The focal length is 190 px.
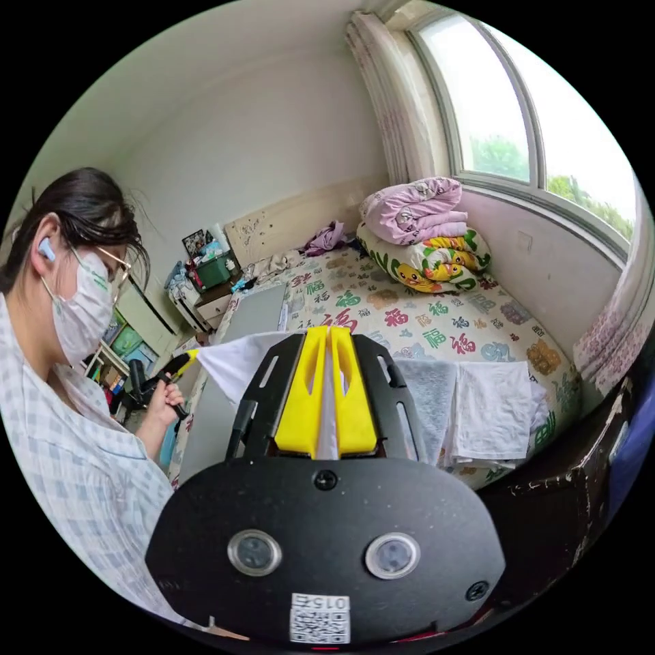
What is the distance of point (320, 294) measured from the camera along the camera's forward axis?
1.664m

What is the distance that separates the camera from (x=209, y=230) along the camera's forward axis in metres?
2.306

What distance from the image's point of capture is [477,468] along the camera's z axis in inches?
21.27

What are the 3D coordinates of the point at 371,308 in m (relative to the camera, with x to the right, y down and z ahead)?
(0.302, -0.168, 1.334)

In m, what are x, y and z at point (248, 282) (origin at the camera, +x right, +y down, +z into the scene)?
(-1.046, -0.640, 2.301)

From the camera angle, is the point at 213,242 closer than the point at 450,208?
No

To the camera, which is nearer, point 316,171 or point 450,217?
point 450,217

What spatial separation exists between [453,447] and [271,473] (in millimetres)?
827

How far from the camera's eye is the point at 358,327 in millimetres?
1234

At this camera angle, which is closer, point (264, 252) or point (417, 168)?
point (417, 168)

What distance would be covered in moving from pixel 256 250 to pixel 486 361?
2901 mm

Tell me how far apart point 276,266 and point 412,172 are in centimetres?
180.6

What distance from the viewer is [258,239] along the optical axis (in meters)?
2.473

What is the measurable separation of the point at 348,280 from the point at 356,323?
1.926 ft

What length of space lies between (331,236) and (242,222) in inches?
52.74

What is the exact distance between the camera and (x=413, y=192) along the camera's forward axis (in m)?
0.930

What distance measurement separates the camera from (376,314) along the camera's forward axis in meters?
1.271

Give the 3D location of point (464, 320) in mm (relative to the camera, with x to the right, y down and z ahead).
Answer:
(837, -70, 1011)

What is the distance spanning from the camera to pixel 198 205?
2079mm

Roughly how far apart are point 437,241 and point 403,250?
24.5cm

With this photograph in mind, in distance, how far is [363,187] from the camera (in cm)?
201.6
